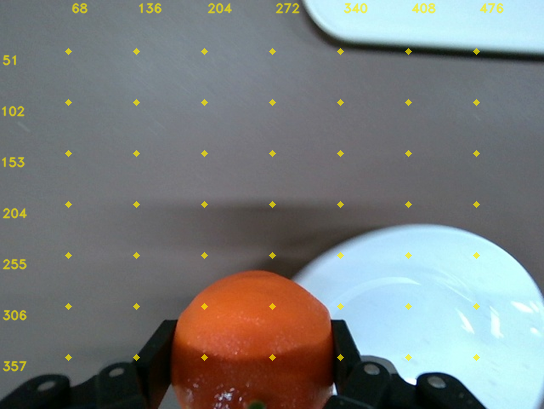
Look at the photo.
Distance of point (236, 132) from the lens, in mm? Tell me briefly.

The distance from the camera to point (236, 132) is 214 millimetres.

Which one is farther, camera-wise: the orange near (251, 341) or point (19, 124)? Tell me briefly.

Of the two, the orange near (251, 341) and point (19, 124), the farther is point (19, 124).

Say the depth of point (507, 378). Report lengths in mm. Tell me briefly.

Point (507, 378) lies at roughly 259 millimetres from the camera.

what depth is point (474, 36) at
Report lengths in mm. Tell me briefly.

Point (474, 36) is at a depth of 217 millimetres.

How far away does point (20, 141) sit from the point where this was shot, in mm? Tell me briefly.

The camera is separated from point (20, 141) by 201 millimetres.

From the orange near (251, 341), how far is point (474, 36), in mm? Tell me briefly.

Point (474, 36) lies at a distance from the orange near (251, 341) of about 235 millimetres.

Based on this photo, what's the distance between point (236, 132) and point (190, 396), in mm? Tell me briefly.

The distance separating point (236, 132) and point (190, 396) is roughly 151 millimetres.

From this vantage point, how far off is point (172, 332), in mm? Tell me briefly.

The camera sees point (172, 332) at a depth of 142 millimetres.

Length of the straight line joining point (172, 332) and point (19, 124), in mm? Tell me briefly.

Measured in 3D, the distance from point (172, 332) to point (19, 124) is 163 millimetres.

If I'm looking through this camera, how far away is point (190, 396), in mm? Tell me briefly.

Point (190, 396) sits 123 millimetres from the camera.

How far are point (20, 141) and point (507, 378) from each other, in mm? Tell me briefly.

In the real scene, point (20, 141) and point (507, 378) are separated by 388 millimetres, point to point.

